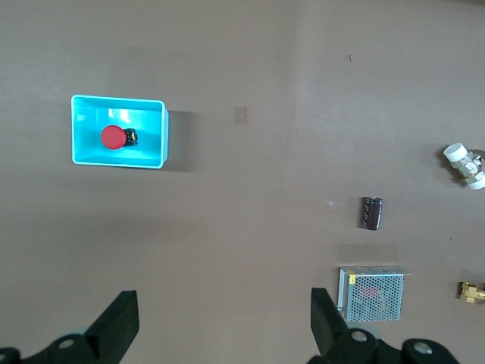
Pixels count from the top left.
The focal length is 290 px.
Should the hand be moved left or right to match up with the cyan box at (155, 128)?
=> Left
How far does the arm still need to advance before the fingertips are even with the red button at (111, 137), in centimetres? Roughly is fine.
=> 30 centimetres
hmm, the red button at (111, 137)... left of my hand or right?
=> Left
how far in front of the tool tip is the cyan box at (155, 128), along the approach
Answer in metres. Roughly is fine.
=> 0.38 metres
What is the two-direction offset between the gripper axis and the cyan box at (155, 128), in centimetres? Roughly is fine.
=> 15 centimetres to the left, 13 centimetres up
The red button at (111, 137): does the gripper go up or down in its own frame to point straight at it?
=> Up
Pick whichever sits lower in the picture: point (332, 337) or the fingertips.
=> Point (332, 337)
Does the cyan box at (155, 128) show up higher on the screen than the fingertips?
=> Yes
